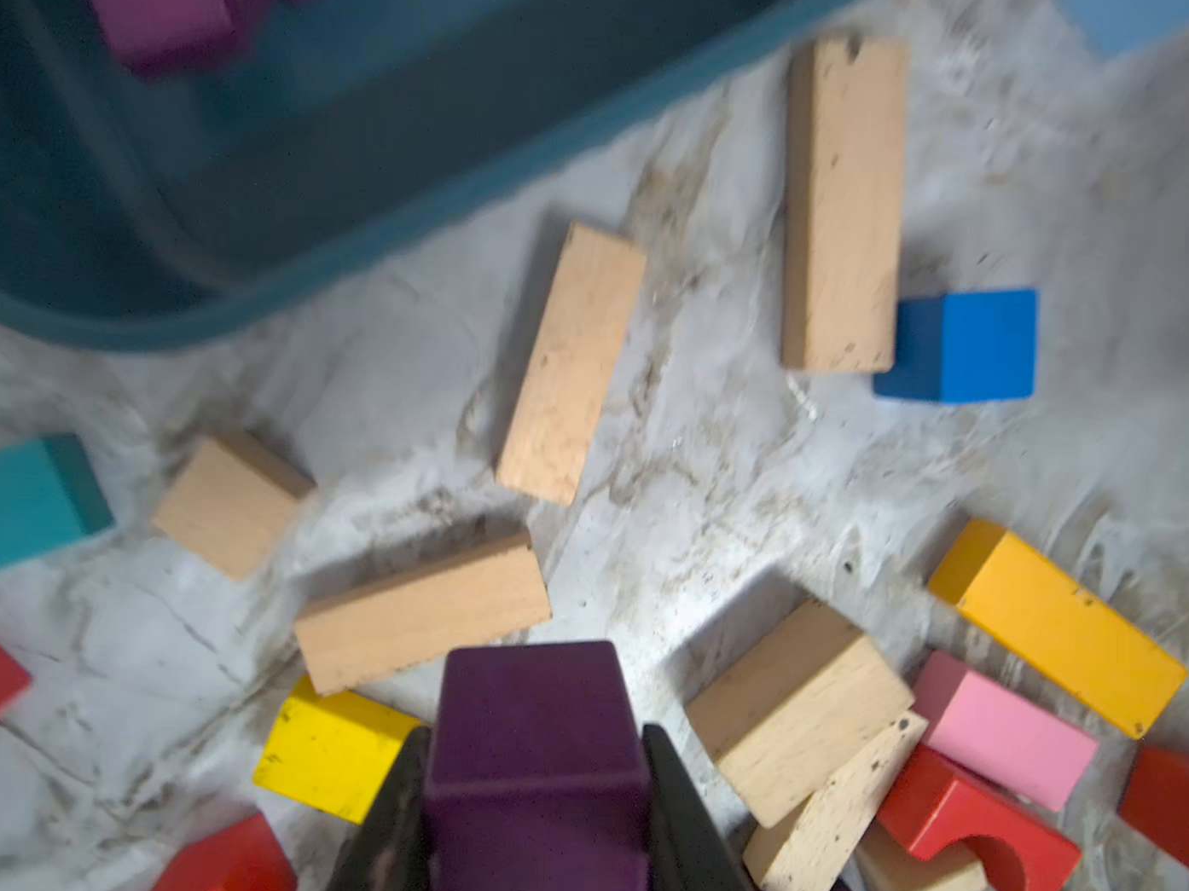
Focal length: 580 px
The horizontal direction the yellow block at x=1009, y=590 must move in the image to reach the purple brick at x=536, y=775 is left.
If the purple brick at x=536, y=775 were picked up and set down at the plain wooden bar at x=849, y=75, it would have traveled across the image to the right.
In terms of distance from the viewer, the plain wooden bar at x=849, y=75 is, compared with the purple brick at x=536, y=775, farther.
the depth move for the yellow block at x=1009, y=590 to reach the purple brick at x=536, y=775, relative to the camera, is closer
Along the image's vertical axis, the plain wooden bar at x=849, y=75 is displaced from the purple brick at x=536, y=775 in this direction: up.
